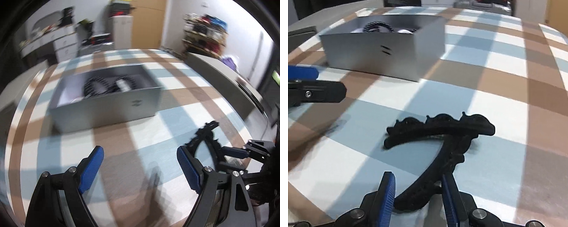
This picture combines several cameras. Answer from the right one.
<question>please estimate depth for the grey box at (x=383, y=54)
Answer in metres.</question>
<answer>0.229 m</answer>
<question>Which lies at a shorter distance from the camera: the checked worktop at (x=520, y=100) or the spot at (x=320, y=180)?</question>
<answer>the spot at (x=320, y=180)</answer>
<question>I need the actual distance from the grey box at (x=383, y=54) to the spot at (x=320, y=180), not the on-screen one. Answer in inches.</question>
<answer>6.5 in</answer>
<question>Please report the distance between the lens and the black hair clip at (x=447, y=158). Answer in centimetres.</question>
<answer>13.9 cm</answer>
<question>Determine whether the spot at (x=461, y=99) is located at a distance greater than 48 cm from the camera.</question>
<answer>no</answer>
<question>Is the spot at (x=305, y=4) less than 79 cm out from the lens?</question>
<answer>no</answer>
